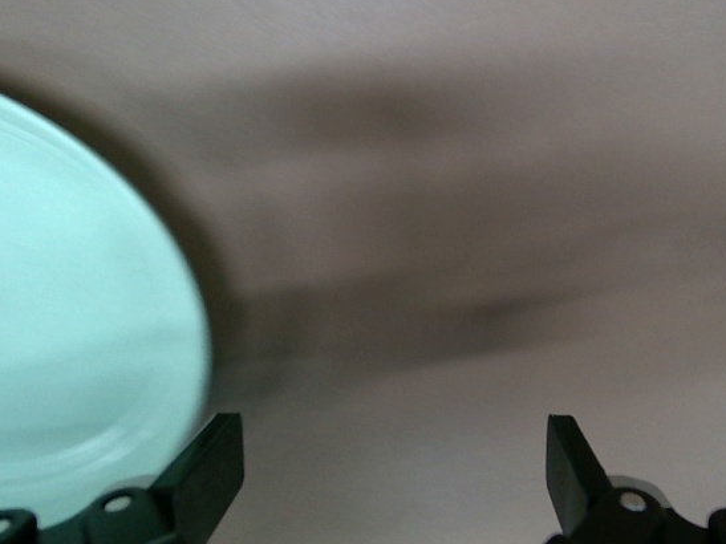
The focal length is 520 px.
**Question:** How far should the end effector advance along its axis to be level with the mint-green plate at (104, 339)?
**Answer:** 1.7 inches

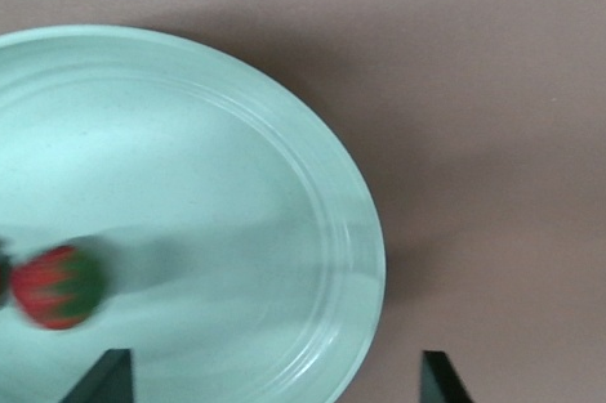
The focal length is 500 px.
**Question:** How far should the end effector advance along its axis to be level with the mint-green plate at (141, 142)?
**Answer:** 1.2 inches

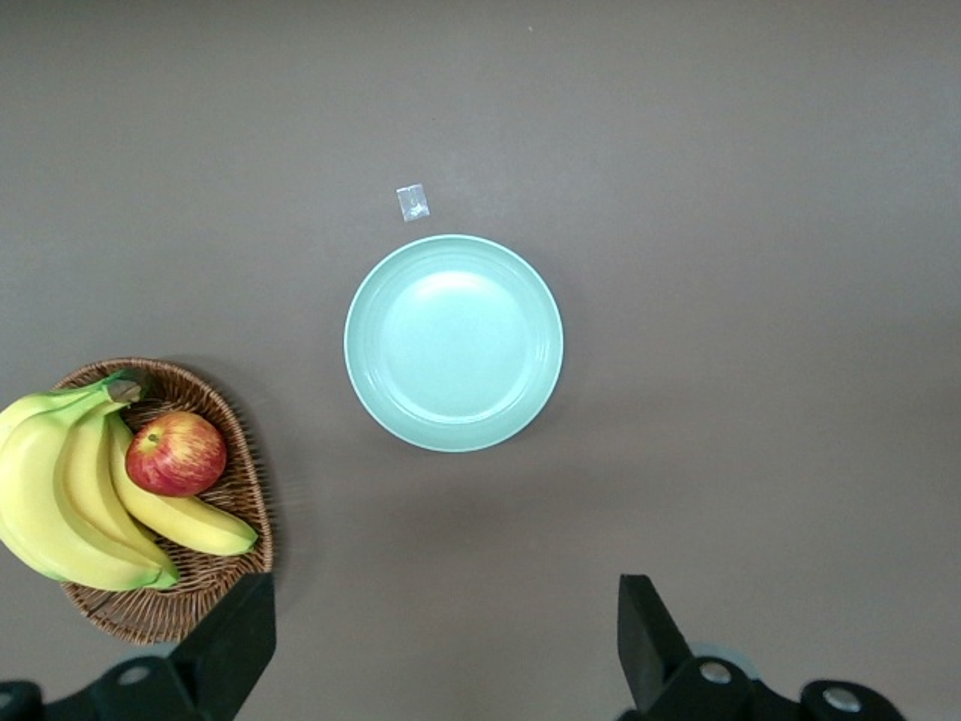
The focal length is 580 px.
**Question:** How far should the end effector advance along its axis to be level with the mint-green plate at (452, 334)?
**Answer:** 15.3 inches

